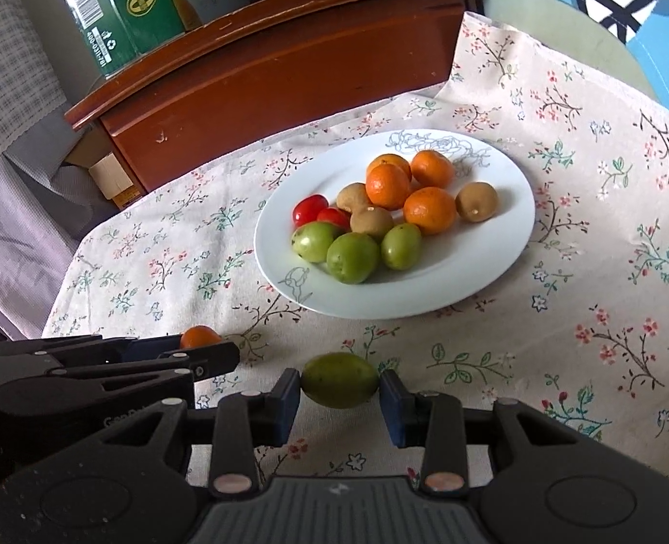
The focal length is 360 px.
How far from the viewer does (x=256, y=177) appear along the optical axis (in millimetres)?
360

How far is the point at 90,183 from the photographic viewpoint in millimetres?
516

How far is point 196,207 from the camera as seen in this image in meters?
0.37

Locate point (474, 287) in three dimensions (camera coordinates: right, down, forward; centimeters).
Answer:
(7.6, 0.8, 18.6)

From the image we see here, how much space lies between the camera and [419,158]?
0.820 feet

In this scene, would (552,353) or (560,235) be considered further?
(560,235)

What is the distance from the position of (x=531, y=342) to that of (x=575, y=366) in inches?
1.11

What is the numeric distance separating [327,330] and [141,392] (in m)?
0.12

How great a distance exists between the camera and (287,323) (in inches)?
8.94

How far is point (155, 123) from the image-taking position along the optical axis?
35.5 centimetres

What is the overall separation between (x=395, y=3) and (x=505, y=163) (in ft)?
0.68

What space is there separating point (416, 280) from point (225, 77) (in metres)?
0.30

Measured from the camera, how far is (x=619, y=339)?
0.481ft

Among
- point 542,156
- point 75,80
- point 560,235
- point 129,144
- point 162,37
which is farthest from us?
point 75,80

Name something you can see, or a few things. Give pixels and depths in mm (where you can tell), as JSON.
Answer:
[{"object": "green printed carton", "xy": [119, 16]}, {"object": "small oval green fruit", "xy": [339, 379], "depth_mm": 136}]

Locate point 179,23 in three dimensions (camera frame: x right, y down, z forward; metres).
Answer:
(-0.152, -0.249, 0.271)

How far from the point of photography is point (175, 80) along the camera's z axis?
0.32 meters

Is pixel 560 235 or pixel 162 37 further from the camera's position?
pixel 162 37
